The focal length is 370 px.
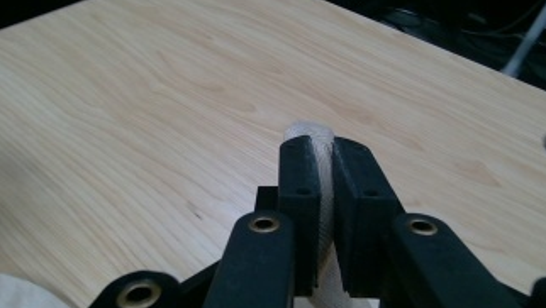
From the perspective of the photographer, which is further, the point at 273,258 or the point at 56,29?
the point at 56,29

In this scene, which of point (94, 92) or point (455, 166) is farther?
point (94, 92)

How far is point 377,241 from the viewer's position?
7.8 centimetres

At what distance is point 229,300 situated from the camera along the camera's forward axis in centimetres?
5.4

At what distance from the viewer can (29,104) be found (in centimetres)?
33.8

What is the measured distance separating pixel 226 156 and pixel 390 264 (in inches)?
9.53

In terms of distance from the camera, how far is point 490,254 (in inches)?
10.01

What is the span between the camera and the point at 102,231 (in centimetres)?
25.5

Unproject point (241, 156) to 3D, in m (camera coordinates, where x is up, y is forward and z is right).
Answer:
(-0.002, 0.307, -0.025)

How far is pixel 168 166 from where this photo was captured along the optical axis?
296 millimetres

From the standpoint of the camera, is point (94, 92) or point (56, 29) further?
point (56, 29)

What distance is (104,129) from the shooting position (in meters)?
0.321

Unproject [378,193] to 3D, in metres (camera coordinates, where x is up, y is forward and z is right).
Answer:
(-0.009, 0.078, 0.023)

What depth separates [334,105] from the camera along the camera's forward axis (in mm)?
356

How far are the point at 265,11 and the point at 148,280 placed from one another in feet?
1.515

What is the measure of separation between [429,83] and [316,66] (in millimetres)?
123

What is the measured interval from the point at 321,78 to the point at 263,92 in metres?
0.066
